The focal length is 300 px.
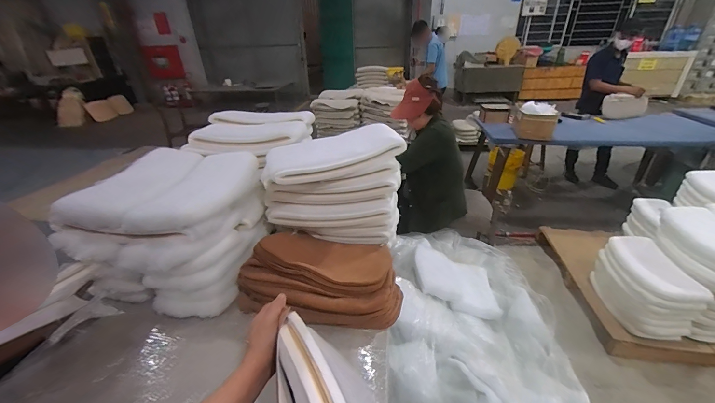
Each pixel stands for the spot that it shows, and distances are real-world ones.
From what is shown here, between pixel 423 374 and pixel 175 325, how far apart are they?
2.721 ft

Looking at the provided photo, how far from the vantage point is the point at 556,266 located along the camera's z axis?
2.050m

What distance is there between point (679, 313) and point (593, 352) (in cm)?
38.8

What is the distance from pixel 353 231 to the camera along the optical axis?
44.74 inches

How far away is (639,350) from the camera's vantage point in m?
1.434

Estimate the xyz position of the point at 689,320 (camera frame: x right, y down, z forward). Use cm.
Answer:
(149.2, 53.3, 135.3)

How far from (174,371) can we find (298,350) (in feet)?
1.686

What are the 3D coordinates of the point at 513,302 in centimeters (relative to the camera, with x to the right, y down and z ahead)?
(78.1, 50.7, 150.9)

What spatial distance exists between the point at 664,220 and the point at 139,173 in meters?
2.419

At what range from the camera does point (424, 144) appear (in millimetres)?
1727

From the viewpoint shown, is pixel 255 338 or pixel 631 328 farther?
pixel 631 328

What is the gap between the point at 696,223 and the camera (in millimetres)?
1489

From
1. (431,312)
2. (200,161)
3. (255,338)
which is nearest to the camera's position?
(255,338)

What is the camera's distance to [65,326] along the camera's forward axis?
89.9 centimetres

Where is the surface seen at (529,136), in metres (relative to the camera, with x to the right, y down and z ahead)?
(1.356, -0.514, 2.363)

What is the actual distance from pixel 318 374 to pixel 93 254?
2.512 ft

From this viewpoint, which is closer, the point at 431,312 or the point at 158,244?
the point at 158,244

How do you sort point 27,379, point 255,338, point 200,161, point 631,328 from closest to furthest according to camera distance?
point 255,338 < point 27,379 < point 200,161 < point 631,328

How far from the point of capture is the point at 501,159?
8.305ft

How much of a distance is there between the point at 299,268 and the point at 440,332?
0.674m

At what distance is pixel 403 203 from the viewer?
191.1 centimetres

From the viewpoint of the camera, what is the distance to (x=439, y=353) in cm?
117.4

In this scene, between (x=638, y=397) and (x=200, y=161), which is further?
(x=638, y=397)
